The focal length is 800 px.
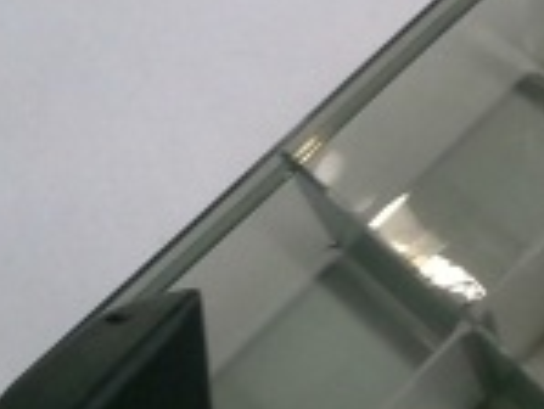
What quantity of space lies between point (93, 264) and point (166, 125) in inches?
1.55

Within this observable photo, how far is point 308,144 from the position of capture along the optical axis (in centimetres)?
15.0

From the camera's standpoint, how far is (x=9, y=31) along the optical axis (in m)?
0.249

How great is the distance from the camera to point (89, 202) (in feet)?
0.694

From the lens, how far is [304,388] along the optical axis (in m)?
0.168

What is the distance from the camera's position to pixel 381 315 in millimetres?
170

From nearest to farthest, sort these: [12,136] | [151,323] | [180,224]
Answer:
1. [151,323]
2. [180,224]
3. [12,136]

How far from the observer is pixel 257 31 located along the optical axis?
22.0 centimetres

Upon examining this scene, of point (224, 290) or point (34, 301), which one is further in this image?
point (34, 301)

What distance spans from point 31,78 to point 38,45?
0.011 metres

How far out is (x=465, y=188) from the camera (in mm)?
177

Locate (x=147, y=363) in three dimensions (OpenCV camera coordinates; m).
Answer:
(-0.012, 0.016, 0.083)

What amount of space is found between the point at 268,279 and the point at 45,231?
6.6 centimetres

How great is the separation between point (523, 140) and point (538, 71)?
0.018 m

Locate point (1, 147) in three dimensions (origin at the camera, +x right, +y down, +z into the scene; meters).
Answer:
(-0.067, -0.013, 0.229)

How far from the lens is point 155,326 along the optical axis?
0.088m

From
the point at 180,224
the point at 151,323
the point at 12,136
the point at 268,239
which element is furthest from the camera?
the point at 12,136

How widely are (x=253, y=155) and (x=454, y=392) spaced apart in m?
0.088

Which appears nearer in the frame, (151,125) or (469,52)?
(469,52)

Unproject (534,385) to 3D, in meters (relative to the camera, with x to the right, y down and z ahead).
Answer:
(0.043, 0.030, 0.123)

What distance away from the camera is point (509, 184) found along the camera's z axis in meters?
0.174

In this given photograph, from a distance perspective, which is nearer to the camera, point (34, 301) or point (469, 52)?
point (469, 52)

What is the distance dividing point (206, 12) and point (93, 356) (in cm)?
16.0
